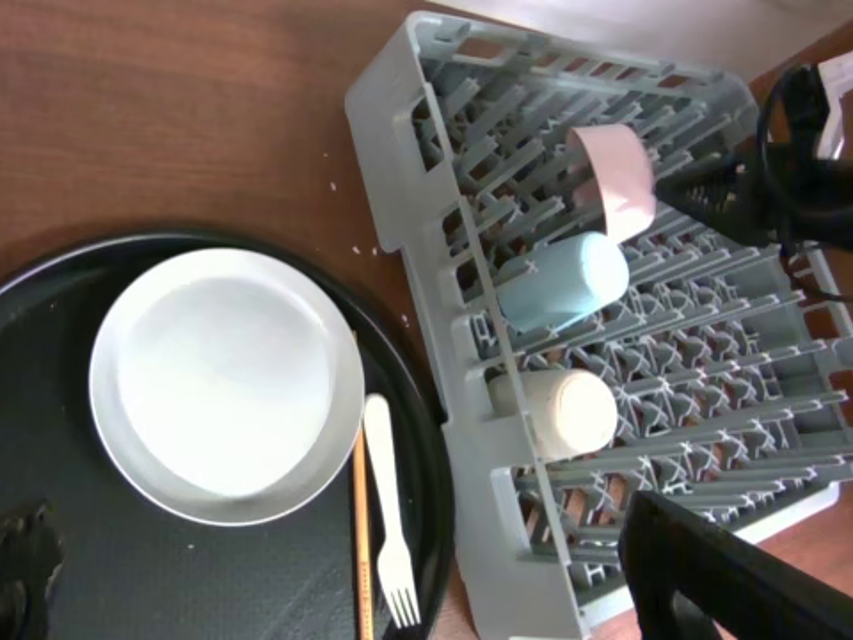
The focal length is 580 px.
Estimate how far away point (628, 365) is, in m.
0.565
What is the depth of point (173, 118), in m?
0.452
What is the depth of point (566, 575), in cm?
35.6
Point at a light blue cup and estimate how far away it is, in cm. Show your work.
Position in the image: (567, 278)
Edge pixels: (548, 246), (577, 321)
Apparent size = √((577 − 548)² + (321 − 246)²) = 80 px
Real size ≈ 6.5 cm
Distance = focal length × real size ÷ apparent size = 580 × 6.5 ÷ 80 = 47.1 cm
